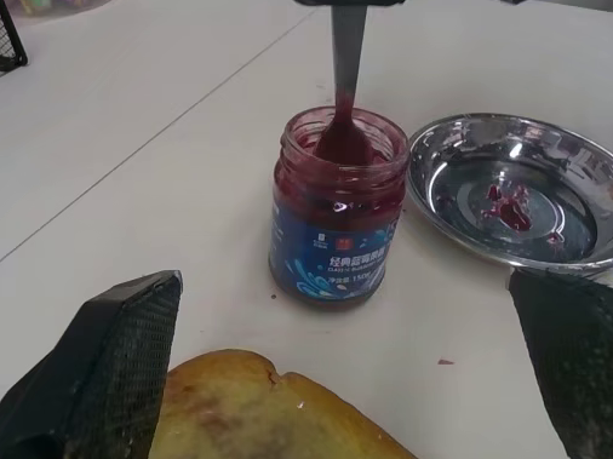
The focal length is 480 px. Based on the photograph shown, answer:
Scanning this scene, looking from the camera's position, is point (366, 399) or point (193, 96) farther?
point (193, 96)

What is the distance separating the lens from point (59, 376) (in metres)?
0.06

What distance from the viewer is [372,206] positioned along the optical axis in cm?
19.2

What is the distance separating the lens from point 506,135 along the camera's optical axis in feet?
1.04

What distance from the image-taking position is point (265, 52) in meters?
0.45

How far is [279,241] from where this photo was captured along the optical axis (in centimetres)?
21.6

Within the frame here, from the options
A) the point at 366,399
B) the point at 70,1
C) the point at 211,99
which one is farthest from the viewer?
the point at 70,1

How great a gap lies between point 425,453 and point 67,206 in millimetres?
241

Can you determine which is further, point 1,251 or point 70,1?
point 70,1

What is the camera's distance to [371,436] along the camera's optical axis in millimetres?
172

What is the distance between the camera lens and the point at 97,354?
0.07 metres

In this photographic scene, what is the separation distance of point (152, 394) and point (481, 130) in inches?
11.43

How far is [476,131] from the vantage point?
1.042 feet

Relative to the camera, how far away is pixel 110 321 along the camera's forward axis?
71mm

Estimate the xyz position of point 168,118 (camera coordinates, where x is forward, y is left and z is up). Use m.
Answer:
(0.363, 0.104, 0.084)

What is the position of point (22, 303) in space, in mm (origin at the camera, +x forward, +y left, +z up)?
(235, 142, -37)

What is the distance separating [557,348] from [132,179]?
27.9 centimetres

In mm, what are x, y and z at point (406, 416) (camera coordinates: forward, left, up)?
(198, -42, -79)

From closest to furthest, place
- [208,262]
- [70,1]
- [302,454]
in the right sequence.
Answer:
1. [302,454]
2. [208,262]
3. [70,1]

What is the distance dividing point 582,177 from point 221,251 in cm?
22.8

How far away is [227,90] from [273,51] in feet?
0.28

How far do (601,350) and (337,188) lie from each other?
0.408 feet

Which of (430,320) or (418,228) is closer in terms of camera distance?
(430,320)
